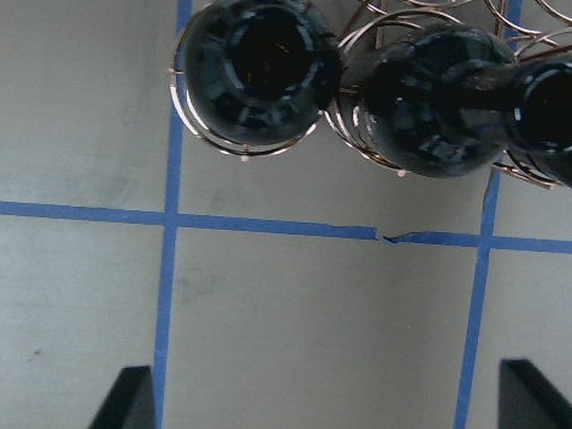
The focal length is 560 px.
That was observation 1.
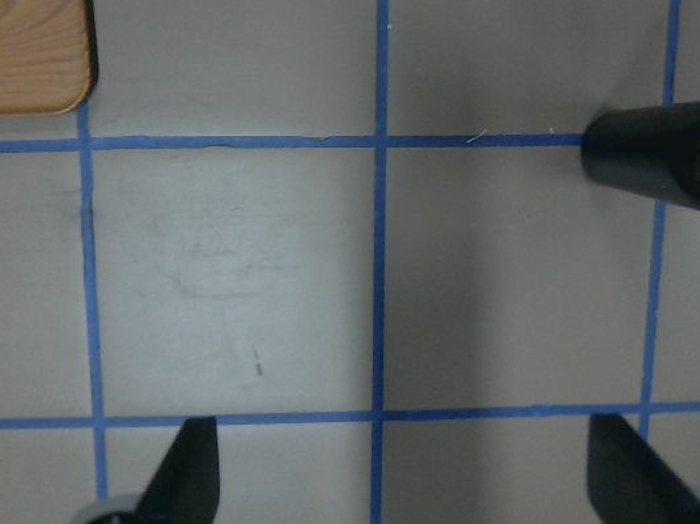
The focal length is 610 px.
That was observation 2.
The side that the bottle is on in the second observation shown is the right.
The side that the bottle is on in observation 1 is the right.
